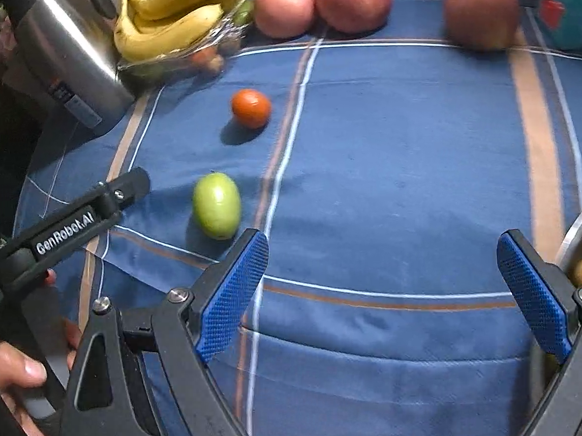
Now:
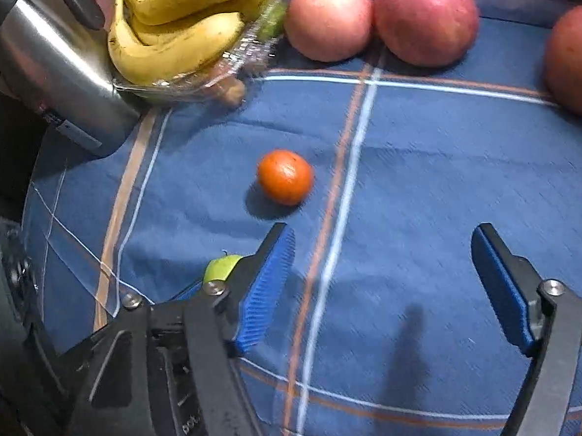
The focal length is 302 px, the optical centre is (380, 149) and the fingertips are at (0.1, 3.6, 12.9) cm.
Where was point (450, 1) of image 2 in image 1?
out of view
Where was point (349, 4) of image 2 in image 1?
out of view
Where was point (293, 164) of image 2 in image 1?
[256, 96]
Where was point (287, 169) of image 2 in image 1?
[250, 99]
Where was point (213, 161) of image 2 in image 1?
[197, 115]
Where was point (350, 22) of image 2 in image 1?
[299, 6]
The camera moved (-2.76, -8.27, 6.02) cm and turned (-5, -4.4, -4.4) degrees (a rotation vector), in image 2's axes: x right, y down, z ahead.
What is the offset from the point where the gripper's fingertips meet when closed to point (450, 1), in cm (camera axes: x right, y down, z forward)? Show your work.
Match in image 1: out of view, so can't triangulate
Estimated depth ≈ 18.5 cm
Right of the camera ≈ 4.8 cm
Down from the camera ≈ -10.1 cm
From the fingertips = (right, down, depth) - fingertips = (4.8, -10.1, 18.5) - (0.1, 3.6, 12.9) = (4.7, -13.7, 5.6) cm
Would closing now pinch that exact spot? no
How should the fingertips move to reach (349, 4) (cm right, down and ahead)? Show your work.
Match in image 1: out of view, so can't triangulate
Estimated depth ≈ 20.4 cm
Right of the camera ≈ -2.3 cm
Down from the camera ≈ -10.7 cm
From the fingertips = (right, down, depth) - fingertips = (-2.3, -10.7, 20.4) - (0.1, 3.6, 12.9) = (-2.4, -14.3, 7.5) cm
Would closing now pinch that exact spot? no
